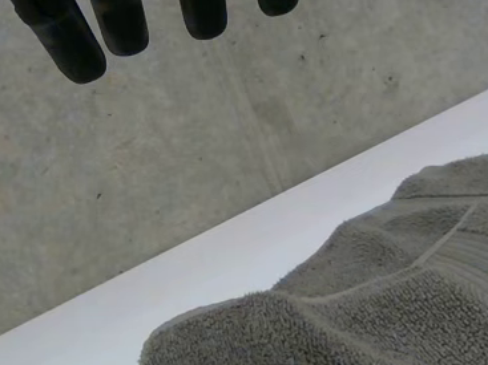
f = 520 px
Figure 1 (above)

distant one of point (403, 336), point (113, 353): Point (113, 353).
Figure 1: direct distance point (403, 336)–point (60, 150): 485mm.
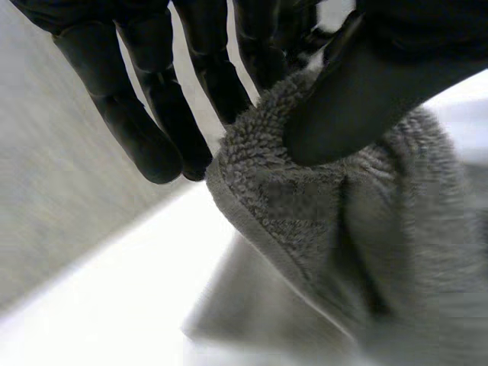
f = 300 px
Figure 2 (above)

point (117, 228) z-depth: 676mm.
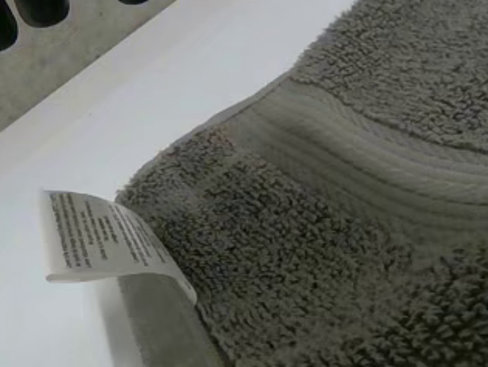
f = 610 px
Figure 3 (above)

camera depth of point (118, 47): 601mm.
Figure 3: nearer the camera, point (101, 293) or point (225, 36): Point (101, 293).
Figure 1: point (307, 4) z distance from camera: 683mm.
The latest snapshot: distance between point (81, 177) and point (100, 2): 303mm.
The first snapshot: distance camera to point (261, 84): 681mm.
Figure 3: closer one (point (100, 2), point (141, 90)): Point (141, 90).
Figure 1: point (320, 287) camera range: 365mm.
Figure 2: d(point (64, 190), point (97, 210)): 77mm.
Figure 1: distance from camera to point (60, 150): 627mm.
